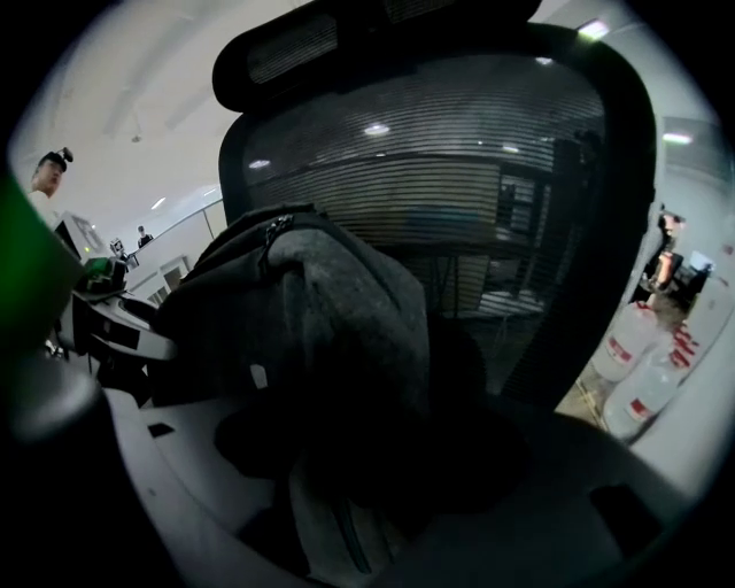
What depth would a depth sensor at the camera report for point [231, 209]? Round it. It's 23 centimeters away.
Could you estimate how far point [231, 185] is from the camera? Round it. Depth: 21 centimeters.
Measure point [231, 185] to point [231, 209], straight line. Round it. They're about 4 centimeters apart.
